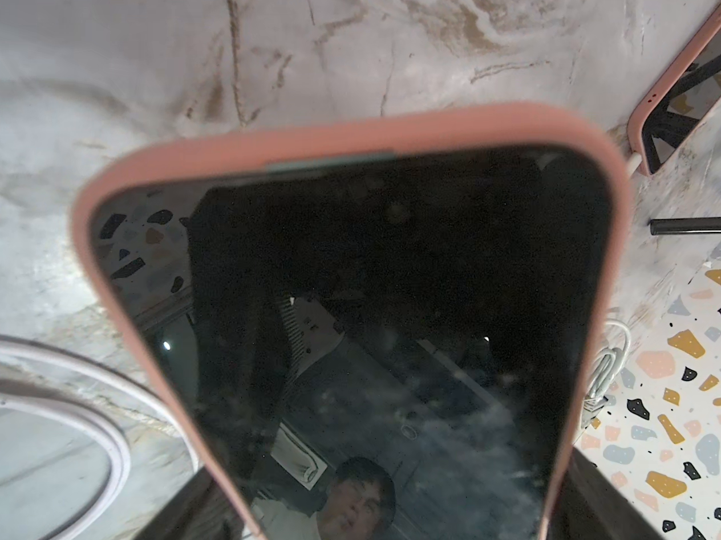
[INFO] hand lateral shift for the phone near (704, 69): 22.0 centimetres right
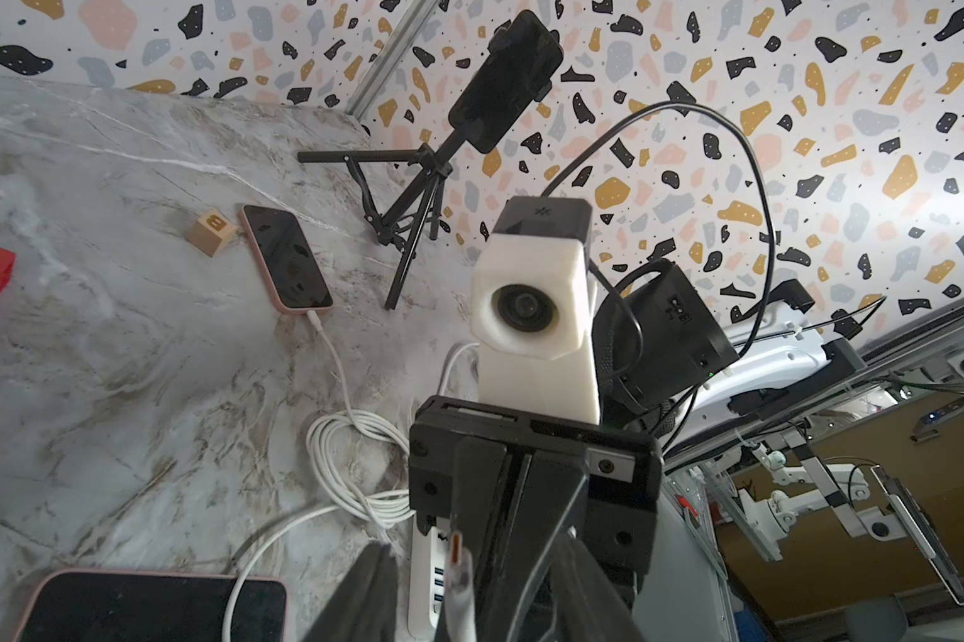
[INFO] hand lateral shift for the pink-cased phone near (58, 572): 24.6 centimetres left
